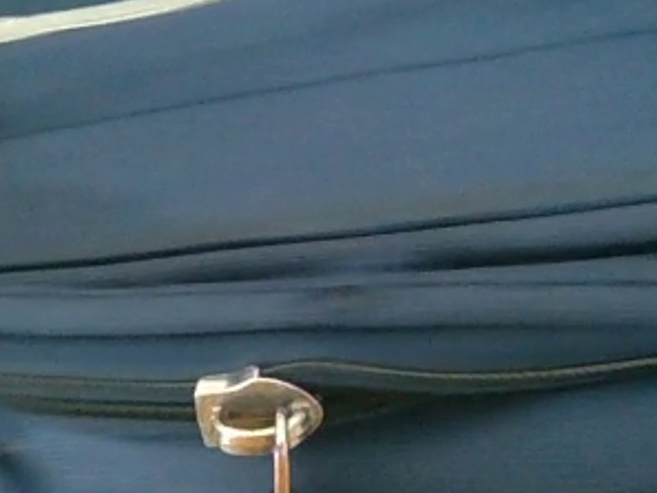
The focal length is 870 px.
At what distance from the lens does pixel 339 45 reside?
12.9 cm

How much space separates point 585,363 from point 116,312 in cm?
5.8

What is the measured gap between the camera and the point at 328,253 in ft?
0.377

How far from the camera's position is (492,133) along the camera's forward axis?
116 millimetres

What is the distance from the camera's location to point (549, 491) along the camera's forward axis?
10.9 centimetres

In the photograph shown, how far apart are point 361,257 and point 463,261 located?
0.013 metres

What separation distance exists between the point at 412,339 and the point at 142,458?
0.147 ft

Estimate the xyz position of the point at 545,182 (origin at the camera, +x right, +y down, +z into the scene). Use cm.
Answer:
(2.7, -0.8, 11.0)

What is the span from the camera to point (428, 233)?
0.112 m

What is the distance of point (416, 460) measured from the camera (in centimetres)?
11.2

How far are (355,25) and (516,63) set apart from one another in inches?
0.95

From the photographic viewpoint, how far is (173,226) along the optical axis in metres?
0.124

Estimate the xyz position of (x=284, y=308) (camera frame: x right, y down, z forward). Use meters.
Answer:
(-0.005, 0.008, 0.106)

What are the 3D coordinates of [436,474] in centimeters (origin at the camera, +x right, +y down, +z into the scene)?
(1.4, 2.9, 11.1)

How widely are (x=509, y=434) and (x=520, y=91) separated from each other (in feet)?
0.147

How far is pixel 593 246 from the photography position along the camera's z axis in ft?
0.347

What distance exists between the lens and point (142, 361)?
11.3cm
